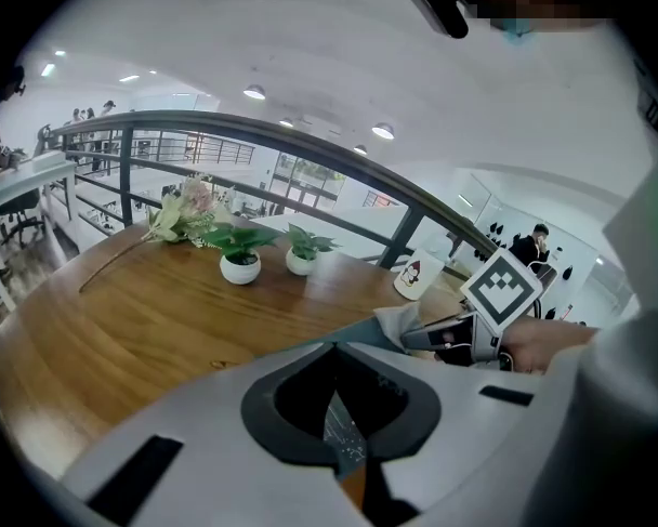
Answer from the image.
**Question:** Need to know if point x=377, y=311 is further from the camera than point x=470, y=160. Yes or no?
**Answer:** no

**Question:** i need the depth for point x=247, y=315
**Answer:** The distance between the lens and point x=247, y=315 is 20 centimeters.

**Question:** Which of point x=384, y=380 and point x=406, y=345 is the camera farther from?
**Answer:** Of point x=384, y=380 and point x=406, y=345, the more remote from the camera is point x=406, y=345.

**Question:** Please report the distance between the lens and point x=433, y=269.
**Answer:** The distance from the camera to point x=433, y=269 is 36 centimeters.

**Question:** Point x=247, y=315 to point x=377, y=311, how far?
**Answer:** The distance from point x=247, y=315 to point x=377, y=311 is 21 centimeters.

